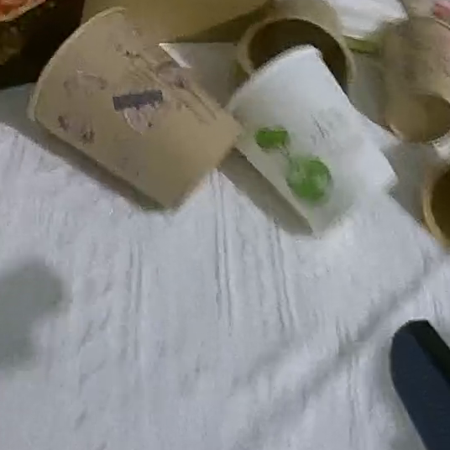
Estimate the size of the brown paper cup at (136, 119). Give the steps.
Actual span ≈ 9.0 cm
Opposite edges: (59, 47), (201, 180)
Span in the image = √((201 - 59)² + (180 - 47)²) = 195 px
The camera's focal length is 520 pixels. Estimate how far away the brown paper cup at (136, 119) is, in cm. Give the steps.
Distance = focal length · actual span / span in the image = 520 · 9.0 / 195 = 24.0 cm
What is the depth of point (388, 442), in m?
0.214
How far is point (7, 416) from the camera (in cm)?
17.5
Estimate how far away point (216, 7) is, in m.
0.337
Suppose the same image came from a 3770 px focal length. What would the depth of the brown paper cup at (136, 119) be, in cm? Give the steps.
Distance = focal length · actual span / span in the image = 3770 · 9.0 / 195 = 174.0 cm
